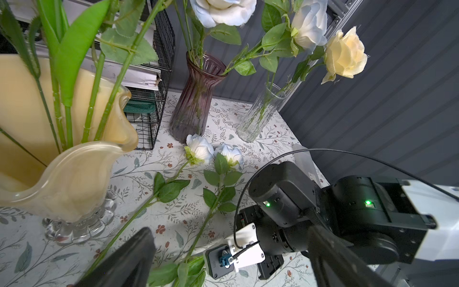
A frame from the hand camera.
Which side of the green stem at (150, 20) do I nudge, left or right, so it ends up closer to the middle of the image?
left

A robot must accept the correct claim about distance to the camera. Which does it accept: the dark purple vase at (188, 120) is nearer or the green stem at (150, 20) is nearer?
the green stem is nearer

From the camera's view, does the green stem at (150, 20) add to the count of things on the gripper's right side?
no

